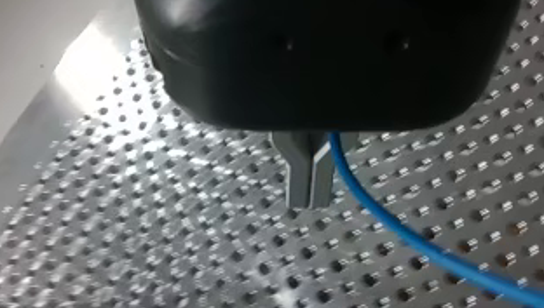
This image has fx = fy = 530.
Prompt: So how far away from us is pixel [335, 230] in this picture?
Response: Approximately 32 centimeters.

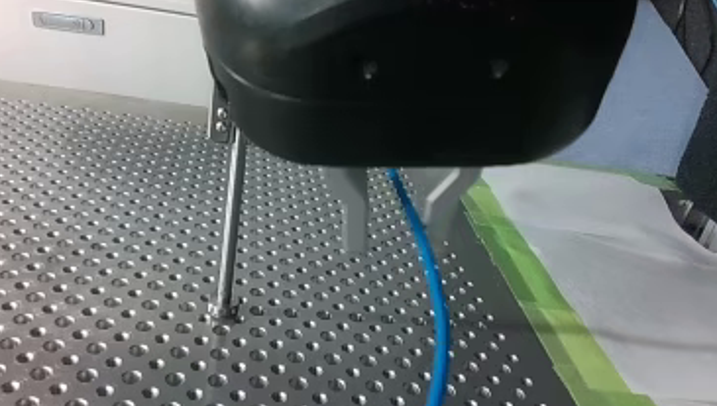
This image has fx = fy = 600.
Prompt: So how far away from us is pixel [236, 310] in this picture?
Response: Approximately 34 centimeters.

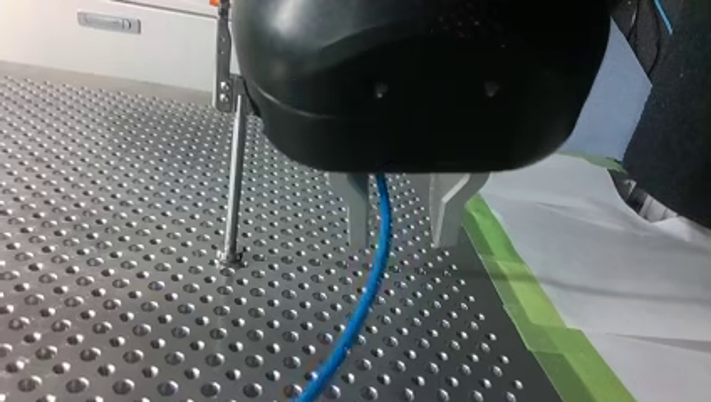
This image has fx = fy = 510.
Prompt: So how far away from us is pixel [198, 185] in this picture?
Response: Approximately 44 centimeters.

